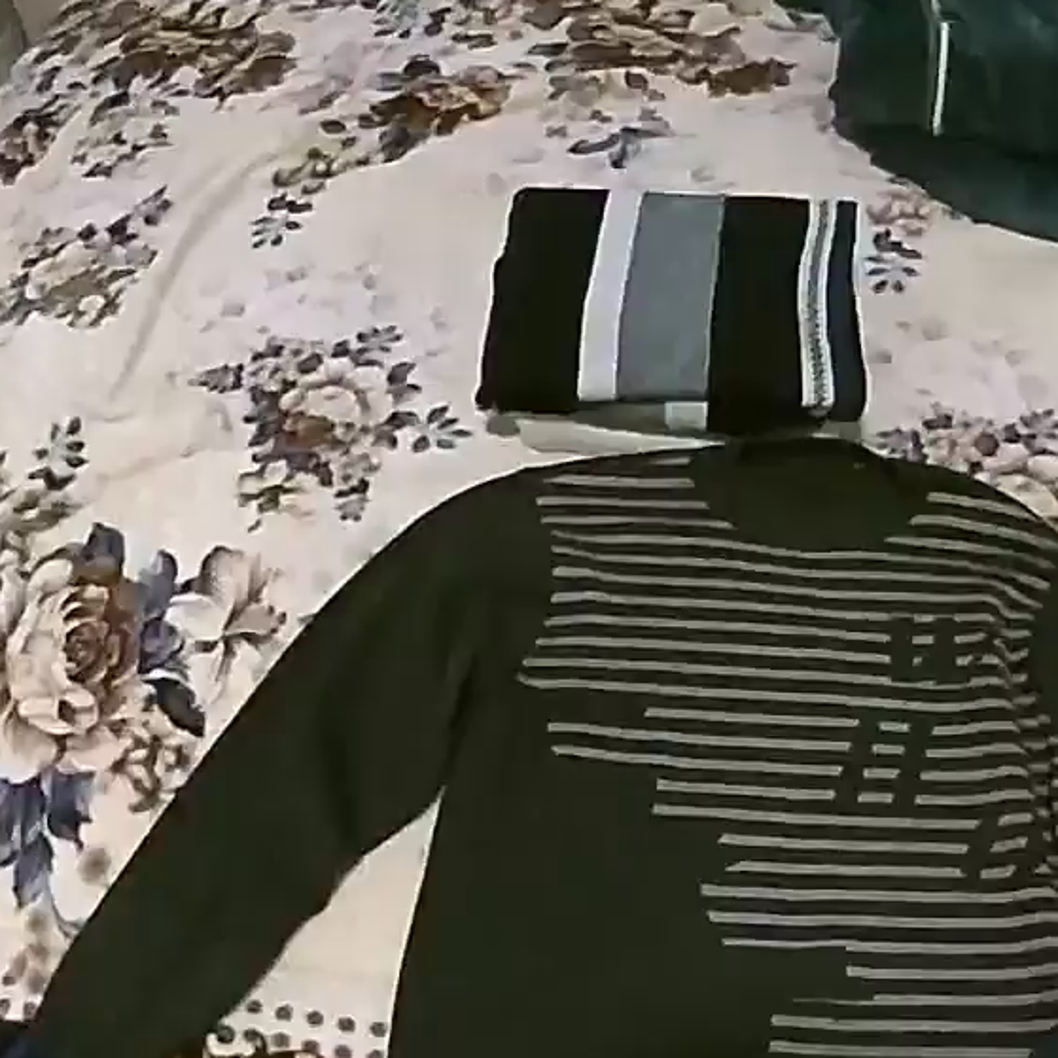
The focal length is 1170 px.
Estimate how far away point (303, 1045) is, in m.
0.692
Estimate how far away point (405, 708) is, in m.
0.795
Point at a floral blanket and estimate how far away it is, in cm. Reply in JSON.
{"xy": [165, 362], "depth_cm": 97.6}
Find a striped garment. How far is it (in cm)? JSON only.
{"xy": [680, 311], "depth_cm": 85.4}
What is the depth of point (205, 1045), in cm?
69.5
